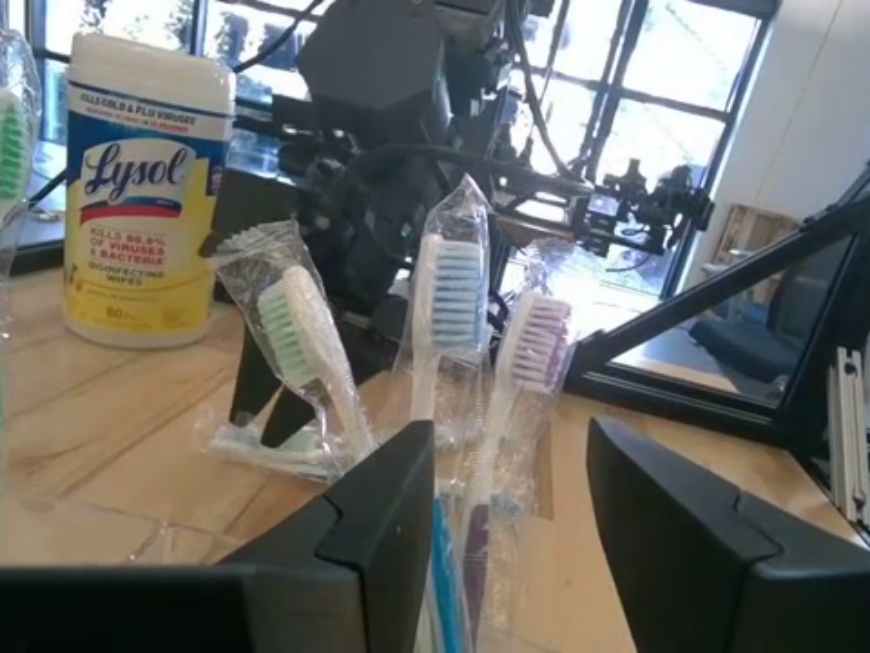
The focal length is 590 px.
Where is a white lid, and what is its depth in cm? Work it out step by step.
Position in the image: (136, 69)
Edge pixels: (148, 97), (159, 49)
Size in the image = √((159 − 148)² + (97 − 49)²) = 49 px
Real size ≈ 3.3 cm
Depth = focal length × real size / size in the image = 590 × 3.3 / 49 = 39.7 cm
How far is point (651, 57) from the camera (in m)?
4.232
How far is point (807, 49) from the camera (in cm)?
396.5
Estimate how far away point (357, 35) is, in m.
0.259
